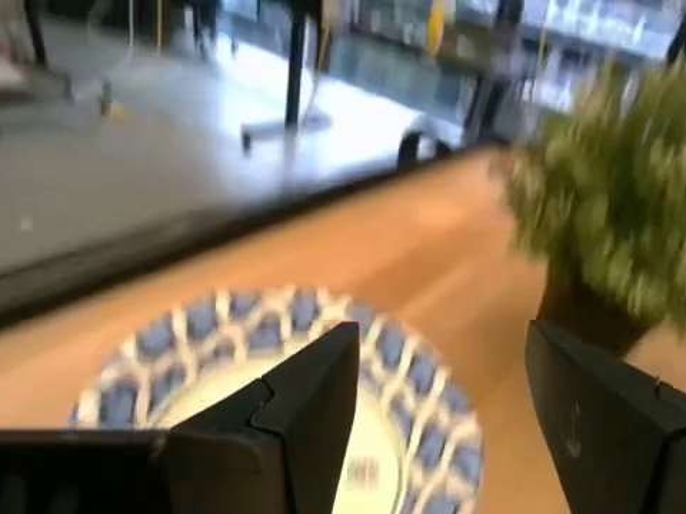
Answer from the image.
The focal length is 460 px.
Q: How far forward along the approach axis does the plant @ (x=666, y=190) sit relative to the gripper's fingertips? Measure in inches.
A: Around 5.1in forward.
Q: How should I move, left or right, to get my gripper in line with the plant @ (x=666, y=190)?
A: Looks like right.
